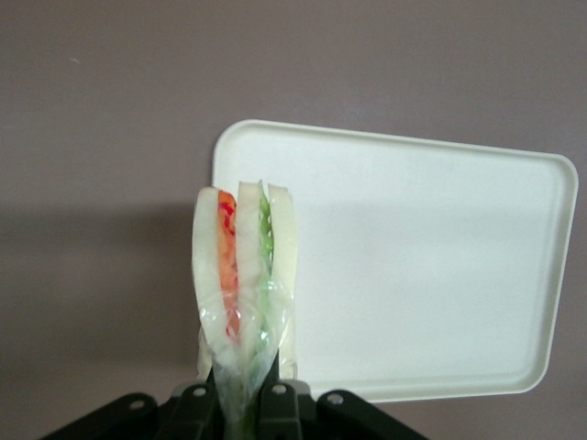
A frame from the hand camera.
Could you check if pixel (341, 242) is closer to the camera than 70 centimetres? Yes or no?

yes

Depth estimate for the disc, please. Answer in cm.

not in the image

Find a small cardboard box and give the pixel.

small cardboard box not visible

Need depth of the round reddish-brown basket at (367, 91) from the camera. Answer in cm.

not in this picture

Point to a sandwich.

(244, 275)

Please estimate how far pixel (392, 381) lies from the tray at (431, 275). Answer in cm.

about 11.8 centimetres

